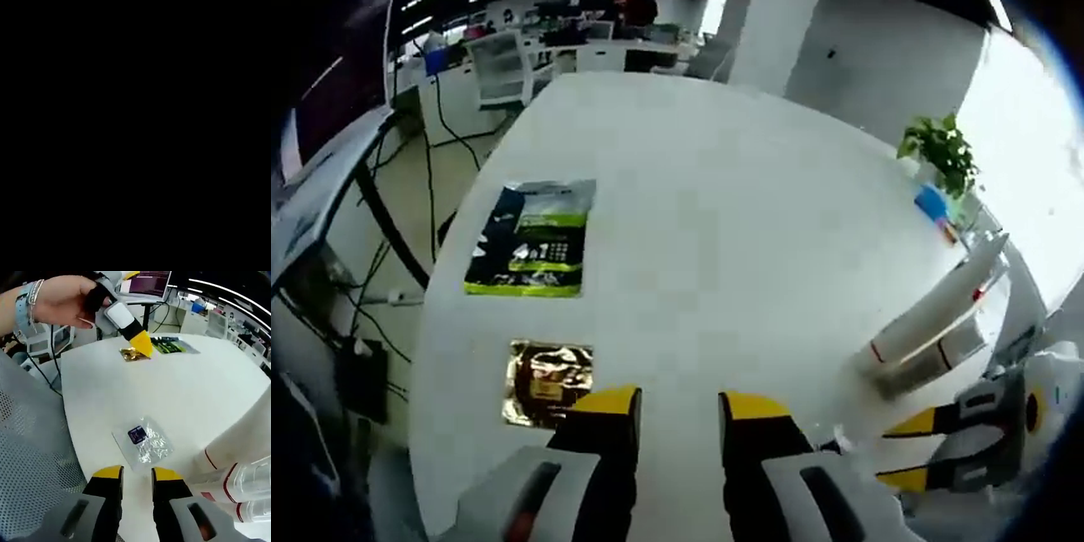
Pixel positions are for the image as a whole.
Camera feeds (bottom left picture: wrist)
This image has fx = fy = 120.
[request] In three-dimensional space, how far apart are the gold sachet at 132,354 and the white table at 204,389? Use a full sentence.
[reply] The direct distance between the gold sachet at 132,354 and the white table at 204,389 works out to 0.190 metres.
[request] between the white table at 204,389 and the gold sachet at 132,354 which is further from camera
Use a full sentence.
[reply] Of the white table at 204,389 and the gold sachet at 132,354, the more distant from the viewpoint is the gold sachet.
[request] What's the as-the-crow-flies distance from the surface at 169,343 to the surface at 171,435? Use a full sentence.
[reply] From the surface at 169,343 to the surface at 171,435 it is 0.316 metres.
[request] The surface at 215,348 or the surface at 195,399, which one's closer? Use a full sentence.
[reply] Looking at the surface at 195,399 and the surface at 215,348, what sits nearer the lens is the surface at 195,399.
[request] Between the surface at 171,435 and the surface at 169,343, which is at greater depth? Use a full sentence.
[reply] Between the surface at 171,435 and the surface at 169,343, the one lying at greater depth is the surface at 169,343.
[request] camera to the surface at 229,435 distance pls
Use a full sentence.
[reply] The estimated depth of the surface at 229,435 from the camera is 0.083 metres.
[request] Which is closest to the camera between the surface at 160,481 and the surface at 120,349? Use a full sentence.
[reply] The surface at 160,481 and the surface at 120,349 differ in depth, and the closer of them is the surface at 160,481.
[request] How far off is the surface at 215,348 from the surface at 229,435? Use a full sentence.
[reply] Measured in 3D, the distance from the surface at 229,435 to the surface at 215,348 is 0.530 metres.
